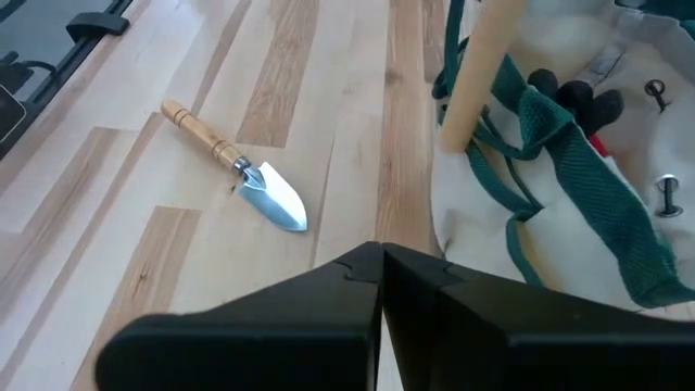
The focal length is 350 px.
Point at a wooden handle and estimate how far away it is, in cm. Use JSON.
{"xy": [493, 34], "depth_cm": 14.8}
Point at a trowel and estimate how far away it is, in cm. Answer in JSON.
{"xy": [266, 190], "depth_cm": 28.7}
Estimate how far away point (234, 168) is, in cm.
29.5
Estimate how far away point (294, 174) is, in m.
0.307
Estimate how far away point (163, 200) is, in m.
0.284
